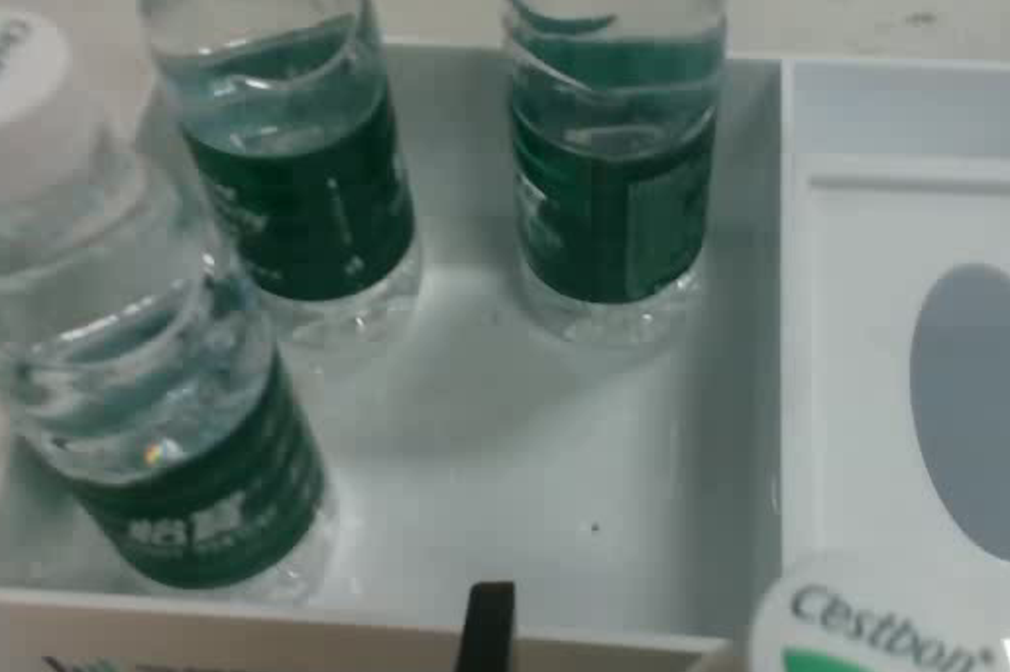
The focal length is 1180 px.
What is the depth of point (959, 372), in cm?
30.9
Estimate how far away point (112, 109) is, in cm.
47.7
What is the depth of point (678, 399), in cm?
39.2
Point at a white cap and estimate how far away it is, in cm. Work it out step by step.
Location: (22, 120)
Opposite edges: (24, 12), (24, 197)
Span in the image = 197 - 12 = 185 px
Physical span ≈ 3.3 cm
Depth = focal length · physical span / span in the image = 1180 · 3.3 / 185 = 21.0 cm
